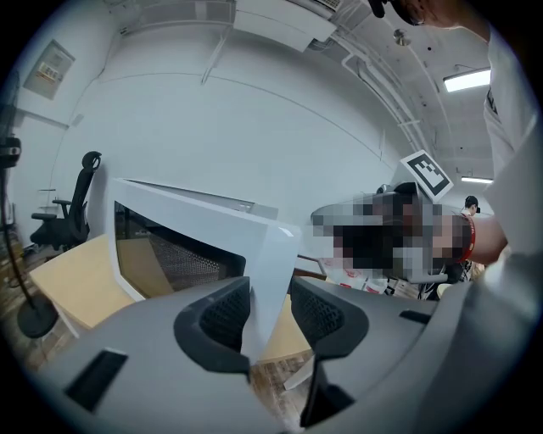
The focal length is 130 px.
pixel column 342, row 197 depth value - 1.60 meters
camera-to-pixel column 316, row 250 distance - 1.62 meters
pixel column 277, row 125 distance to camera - 1.19 meters
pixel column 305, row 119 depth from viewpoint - 1.27 meters
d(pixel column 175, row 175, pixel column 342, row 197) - 1.94 meters
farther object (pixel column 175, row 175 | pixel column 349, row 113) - pixel column 349, row 113
